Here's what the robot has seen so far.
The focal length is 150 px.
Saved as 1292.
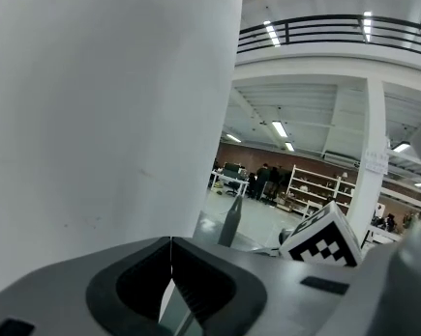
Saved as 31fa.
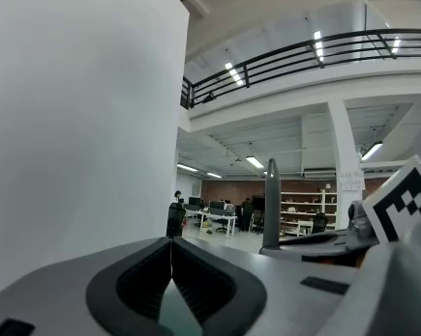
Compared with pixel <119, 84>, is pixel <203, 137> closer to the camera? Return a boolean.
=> False
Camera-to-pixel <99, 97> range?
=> 0.206 meters
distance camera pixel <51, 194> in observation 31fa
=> 0.133 meters
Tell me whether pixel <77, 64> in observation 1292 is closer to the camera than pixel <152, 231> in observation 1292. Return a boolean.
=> True
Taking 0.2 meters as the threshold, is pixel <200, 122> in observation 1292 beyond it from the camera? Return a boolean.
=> True
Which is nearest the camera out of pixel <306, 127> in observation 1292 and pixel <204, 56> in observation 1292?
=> Pixel <204, 56> in observation 1292
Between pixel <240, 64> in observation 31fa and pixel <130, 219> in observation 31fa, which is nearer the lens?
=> Pixel <130, 219> in observation 31fa
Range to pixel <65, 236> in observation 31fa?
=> 0.141 meters
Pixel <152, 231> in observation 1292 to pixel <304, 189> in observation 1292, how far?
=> 6.476 meters
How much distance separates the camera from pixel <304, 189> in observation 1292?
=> 5.461 meters
